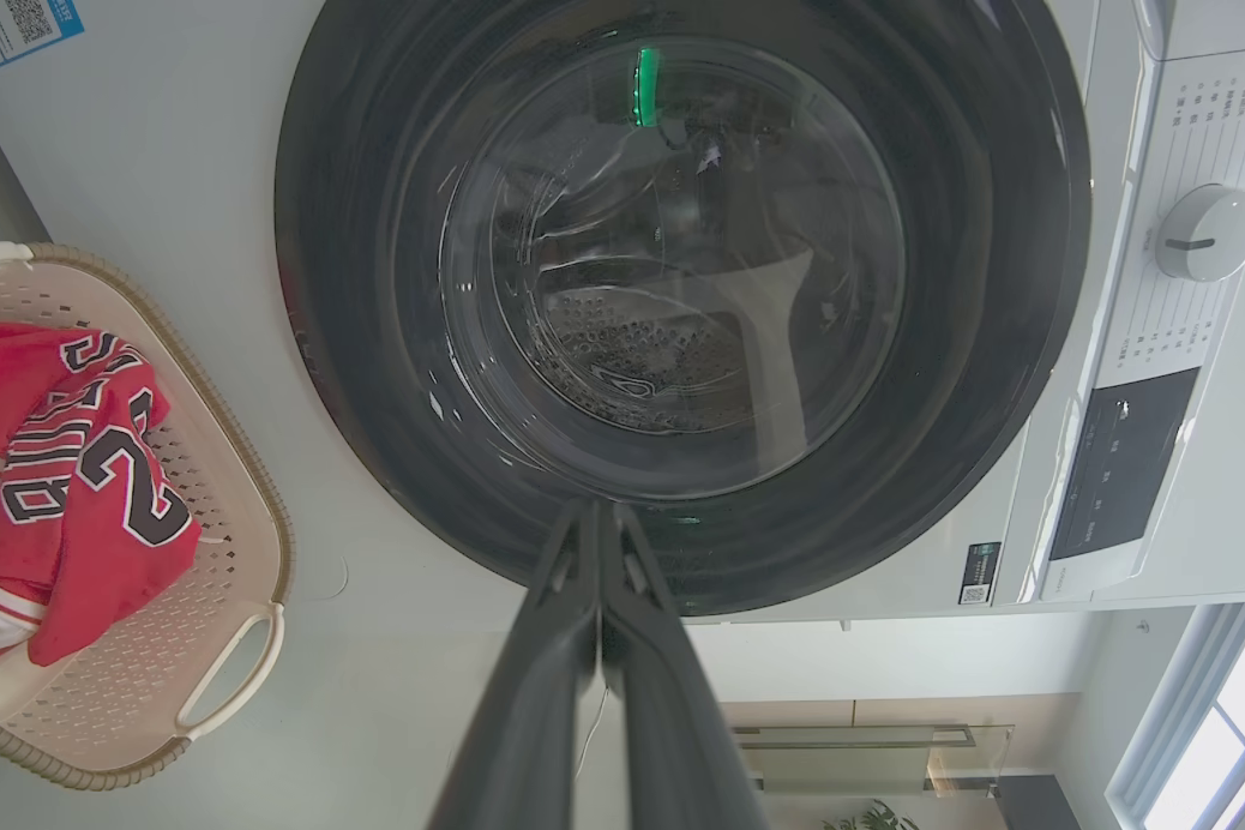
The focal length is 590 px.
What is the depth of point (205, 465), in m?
0.360
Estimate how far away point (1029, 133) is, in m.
0.253
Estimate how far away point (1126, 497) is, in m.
0.362
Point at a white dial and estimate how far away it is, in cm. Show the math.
Position in the image: (1207, 234)
Edges: (1199, 281), (1220, 184)
Apparent size = √((1220 − 1199)² + (281 − 184)²) = 99 px
Real size ≈ 4.6 cm
Distance = focal length × real size / apparent size = 590 × 4.6 / 99 = 27.4 cm
